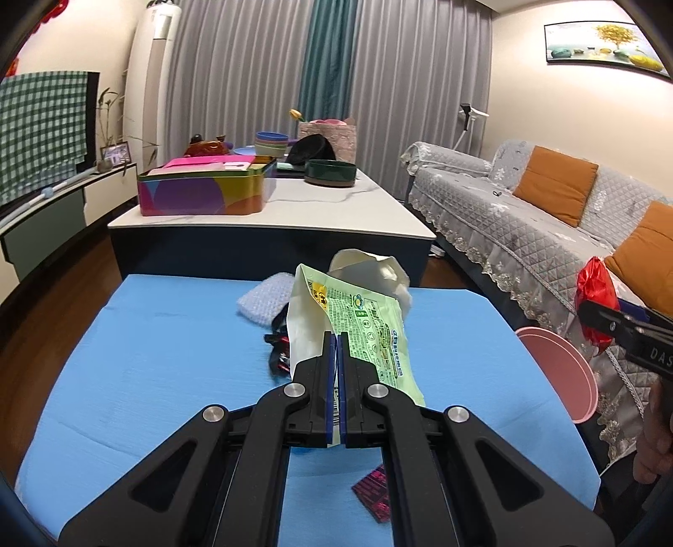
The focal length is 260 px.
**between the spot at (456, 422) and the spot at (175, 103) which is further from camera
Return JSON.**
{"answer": "spot at (175, 103)"}

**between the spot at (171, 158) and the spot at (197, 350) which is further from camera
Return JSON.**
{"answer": "spot at (171, 158)"}

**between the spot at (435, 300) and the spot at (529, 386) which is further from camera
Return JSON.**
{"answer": "spot at (435, 300)"}

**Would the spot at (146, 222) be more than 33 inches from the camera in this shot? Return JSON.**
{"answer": false}

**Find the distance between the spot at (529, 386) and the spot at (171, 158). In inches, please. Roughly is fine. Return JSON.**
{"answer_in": 100}

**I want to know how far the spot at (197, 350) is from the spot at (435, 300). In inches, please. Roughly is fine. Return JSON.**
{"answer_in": 15}

